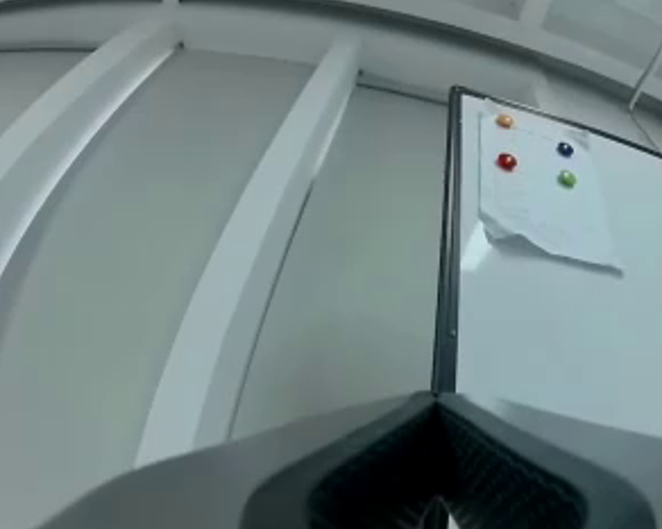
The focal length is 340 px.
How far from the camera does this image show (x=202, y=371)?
60.8 centimetres

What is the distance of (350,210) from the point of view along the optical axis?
1027mm

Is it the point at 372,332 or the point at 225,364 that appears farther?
the point at 372,332

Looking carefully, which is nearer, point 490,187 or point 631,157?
point 490,187

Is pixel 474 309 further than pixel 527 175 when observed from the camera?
No

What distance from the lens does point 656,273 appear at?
0.332 metres

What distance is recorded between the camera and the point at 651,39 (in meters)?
0.987

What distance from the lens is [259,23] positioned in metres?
1.336

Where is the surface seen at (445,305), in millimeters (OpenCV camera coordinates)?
(110, 42, 323)

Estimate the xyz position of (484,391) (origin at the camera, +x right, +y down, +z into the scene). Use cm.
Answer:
(13.2, 11.9, 28.0)

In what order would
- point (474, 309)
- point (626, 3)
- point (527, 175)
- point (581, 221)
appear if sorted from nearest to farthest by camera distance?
point (474, 309)
point (581, 221)
point (527, 175)
point (626, 3)

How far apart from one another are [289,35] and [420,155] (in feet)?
2.663

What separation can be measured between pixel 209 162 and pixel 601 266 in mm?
1129

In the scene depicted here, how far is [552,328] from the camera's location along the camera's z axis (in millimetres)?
306

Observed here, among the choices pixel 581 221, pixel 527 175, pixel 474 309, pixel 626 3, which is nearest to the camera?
pixel 474 309

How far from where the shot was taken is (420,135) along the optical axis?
1.236 metres

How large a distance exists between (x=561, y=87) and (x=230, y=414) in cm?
178.1

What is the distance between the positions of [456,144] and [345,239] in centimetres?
54.9

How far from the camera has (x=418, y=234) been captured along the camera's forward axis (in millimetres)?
981

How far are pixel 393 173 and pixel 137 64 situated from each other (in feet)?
4.036

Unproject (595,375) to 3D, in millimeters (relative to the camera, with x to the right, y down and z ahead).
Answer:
(261, 124, 276)

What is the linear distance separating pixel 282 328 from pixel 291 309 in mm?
51

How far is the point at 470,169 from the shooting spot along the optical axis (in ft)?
1.390
